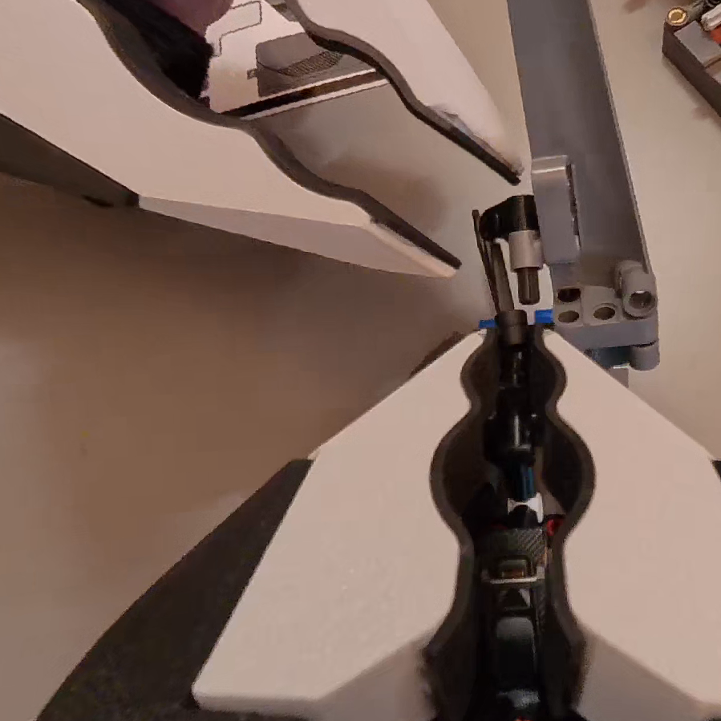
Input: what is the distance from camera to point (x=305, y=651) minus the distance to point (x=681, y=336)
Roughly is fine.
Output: -0.10 m.
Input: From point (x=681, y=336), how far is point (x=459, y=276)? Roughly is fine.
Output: 0.07 m.
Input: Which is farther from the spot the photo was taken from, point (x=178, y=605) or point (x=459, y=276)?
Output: Point (x=459, y=276).
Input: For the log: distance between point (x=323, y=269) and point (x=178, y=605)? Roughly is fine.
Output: 0.15 m.
